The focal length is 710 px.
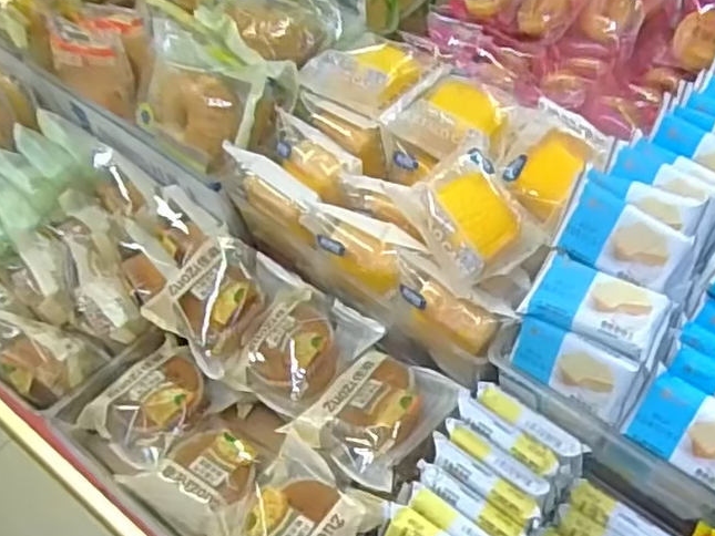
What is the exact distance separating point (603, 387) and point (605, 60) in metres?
0.40

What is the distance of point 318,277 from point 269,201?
0.283 ft

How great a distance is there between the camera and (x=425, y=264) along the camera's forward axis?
567 millimetres

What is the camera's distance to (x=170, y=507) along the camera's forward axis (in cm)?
61.8

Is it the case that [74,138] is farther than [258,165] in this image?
Yes

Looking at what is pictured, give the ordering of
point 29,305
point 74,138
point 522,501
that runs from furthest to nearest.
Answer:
point 74,138, point 29,305, point 522,501

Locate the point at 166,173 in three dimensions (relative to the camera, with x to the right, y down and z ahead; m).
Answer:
(-0.195, -0.096, 0.777)

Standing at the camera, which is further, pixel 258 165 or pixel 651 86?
pixel 651 86

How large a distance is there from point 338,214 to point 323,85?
15.9cm

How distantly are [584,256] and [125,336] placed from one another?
1.413 feet

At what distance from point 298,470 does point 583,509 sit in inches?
9.37

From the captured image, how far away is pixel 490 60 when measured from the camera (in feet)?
2.46

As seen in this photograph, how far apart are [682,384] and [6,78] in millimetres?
780

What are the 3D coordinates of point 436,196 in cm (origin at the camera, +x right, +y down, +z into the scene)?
(6.1, -5.4, 54.5)

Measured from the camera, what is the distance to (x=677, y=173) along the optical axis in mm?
512

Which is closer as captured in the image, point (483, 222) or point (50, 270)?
point (483, 222)

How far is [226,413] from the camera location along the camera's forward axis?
0.69 metres

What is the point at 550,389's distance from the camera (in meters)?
0.51

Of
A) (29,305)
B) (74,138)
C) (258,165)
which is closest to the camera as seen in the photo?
(258,165)

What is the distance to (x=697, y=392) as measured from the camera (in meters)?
0.46

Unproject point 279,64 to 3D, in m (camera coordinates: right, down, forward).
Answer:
(-0.071, -0.192, 0.709)

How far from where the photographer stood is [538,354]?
50.9cm

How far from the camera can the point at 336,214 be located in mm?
607
